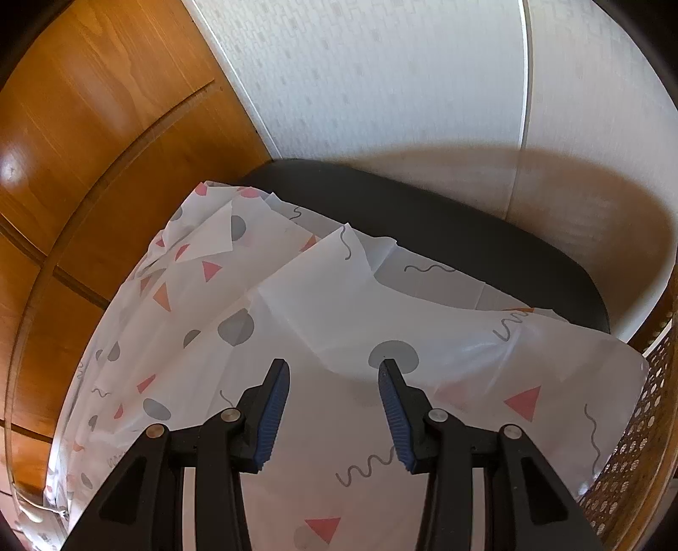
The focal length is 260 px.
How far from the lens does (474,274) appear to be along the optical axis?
0.646ft

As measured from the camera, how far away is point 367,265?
216 mm

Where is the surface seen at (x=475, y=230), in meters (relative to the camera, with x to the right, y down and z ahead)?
(0.137, -0.063, 0.219)

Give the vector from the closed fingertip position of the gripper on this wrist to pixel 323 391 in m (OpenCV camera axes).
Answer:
(-0.008, 0.035, 0.056)

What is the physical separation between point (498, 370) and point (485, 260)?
101 millimetres

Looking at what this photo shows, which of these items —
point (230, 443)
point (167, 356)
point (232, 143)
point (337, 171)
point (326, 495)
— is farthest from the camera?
point (232, 143)

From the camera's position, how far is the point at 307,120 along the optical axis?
0.306m

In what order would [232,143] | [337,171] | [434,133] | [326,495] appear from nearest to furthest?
[326,495]
[434,133]
[337,171]
[232,143]

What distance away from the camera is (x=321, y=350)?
0.558 feet

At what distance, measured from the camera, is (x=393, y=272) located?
0.729 ft

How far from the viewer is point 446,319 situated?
172 millimetres

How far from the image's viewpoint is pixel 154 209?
315 mm

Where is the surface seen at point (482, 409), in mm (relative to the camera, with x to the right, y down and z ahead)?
(101, 77, 144)

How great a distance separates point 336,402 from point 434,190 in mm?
253

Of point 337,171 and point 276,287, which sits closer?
point 276,287

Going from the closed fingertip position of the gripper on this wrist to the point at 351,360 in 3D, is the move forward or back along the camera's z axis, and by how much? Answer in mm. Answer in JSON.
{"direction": "forward", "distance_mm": 37}

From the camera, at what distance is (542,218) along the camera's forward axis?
0.195 meters

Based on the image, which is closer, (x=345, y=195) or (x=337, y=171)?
(x=345, y=195)

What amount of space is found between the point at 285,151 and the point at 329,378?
389mm

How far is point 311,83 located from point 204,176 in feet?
0.740

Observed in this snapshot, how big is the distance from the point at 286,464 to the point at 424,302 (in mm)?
168

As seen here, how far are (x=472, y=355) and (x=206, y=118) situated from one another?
1.501ft

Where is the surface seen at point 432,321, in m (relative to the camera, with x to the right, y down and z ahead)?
(0.069, 0.018, 0.172)

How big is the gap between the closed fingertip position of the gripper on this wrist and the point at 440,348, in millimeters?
68

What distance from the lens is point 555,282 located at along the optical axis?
0.167m

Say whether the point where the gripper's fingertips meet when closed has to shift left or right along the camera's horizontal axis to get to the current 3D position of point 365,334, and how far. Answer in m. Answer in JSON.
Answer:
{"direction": "right", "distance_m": 0.020}

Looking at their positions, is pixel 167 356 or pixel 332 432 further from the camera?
pixel 167 356
